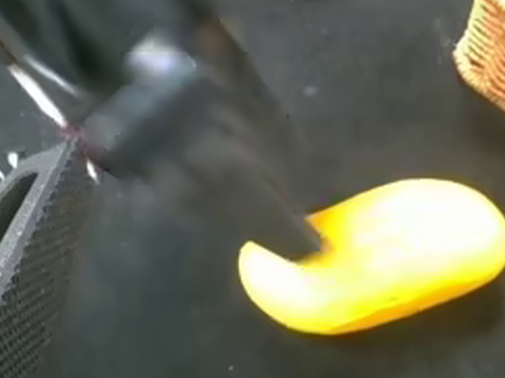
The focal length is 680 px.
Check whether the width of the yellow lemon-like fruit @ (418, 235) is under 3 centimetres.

no

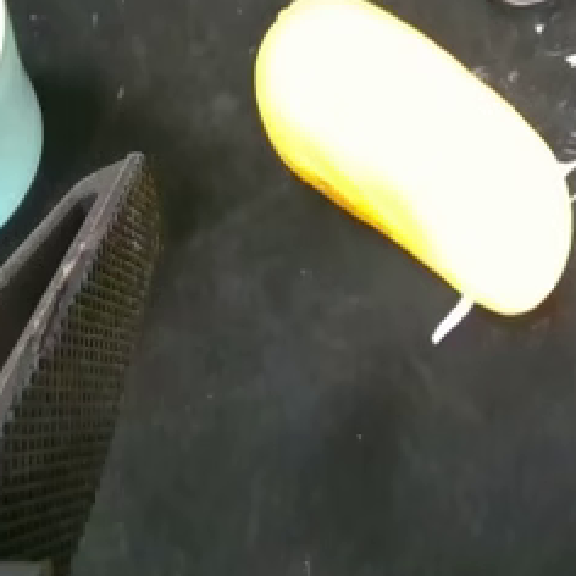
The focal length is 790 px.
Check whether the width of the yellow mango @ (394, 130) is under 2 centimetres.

no

